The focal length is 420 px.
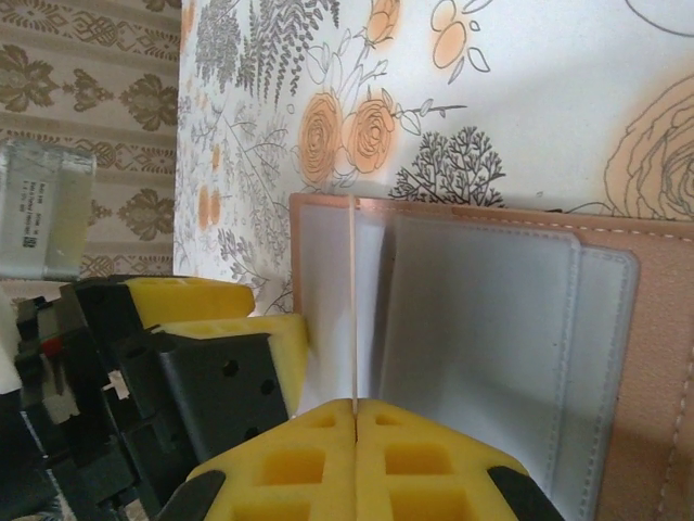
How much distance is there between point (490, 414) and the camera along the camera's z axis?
0.106 m

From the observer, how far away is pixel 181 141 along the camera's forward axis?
45.6 cm

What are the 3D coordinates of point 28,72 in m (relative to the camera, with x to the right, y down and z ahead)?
(-0.352, -0.206, 0.459)

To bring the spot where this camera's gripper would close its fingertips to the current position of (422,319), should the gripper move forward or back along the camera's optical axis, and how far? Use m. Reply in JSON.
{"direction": "forward", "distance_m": 0.034}

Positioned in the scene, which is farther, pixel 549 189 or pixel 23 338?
pixel 23 338

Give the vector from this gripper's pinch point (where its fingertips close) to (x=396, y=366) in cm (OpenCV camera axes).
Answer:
(1.4, -0.1, 4.4)

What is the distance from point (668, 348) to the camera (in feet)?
0.242

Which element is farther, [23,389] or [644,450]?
[23,389]

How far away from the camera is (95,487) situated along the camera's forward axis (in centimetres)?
12.4

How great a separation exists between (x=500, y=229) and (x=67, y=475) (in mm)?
137

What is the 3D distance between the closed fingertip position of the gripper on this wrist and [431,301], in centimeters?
4.5

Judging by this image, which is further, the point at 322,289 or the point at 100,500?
the point at 322,289

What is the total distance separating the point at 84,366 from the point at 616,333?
158 millimetres

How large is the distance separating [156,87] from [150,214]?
0.160m

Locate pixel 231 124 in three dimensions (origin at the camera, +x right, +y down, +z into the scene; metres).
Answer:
(-0.084, -0.096, 0.298)

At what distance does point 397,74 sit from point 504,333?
8.9 centimetres

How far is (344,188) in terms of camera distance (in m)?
0.167

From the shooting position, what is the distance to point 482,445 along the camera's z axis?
2.73 inches

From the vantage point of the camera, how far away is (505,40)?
0.102 metres

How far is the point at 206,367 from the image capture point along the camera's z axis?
5.36 inches

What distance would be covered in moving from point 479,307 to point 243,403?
0.288ft

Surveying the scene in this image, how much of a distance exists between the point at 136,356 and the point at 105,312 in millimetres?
75

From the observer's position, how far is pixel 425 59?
0.127 metres

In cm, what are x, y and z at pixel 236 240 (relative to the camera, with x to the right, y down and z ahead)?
(-7.7, -1.3, 28.7)

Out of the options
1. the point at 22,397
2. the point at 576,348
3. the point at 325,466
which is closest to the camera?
the point at 325,466

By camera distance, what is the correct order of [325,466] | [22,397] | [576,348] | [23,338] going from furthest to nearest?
1. [23,338]
2. [22,397]
3. [576,348]
4. [325,466]

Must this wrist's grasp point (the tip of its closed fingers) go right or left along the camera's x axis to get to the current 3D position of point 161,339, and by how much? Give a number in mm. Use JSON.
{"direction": "left", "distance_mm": 63}
